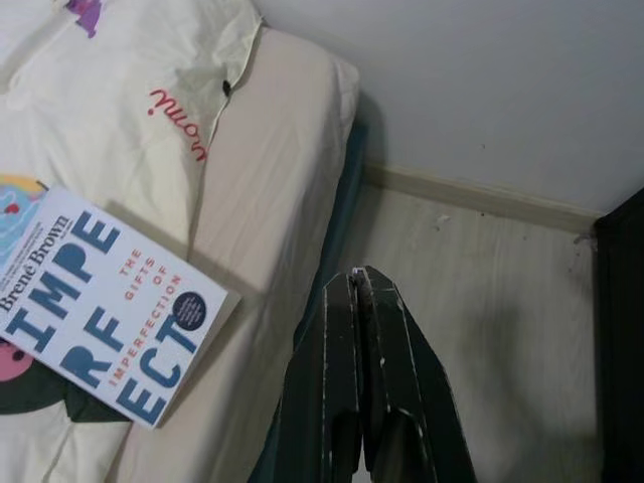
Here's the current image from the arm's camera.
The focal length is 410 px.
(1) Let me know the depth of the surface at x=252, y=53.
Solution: It's 56.8cm away.
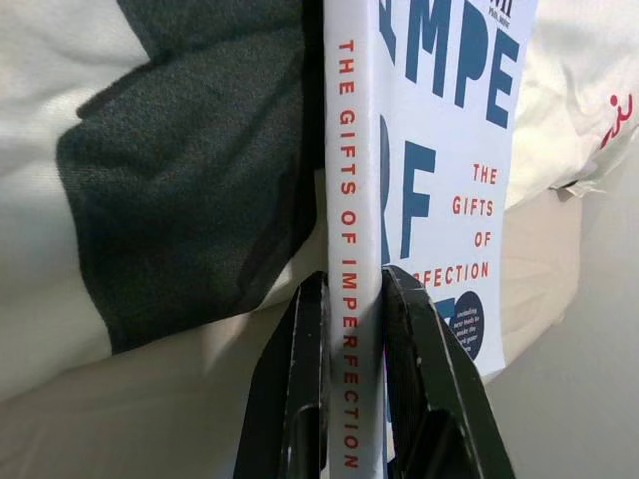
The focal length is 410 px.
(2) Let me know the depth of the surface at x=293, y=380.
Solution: It's 7.0cm away.
